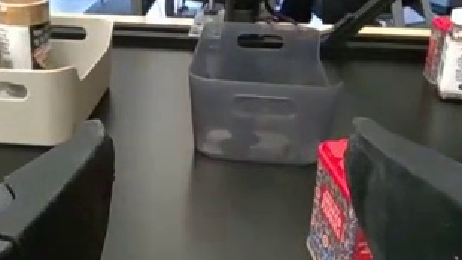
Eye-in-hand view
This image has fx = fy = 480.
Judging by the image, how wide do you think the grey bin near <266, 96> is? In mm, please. My estimate is 139 mm.
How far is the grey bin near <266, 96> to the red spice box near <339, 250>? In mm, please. Close to 169 mm.
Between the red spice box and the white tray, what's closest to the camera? Going with the red spice box.
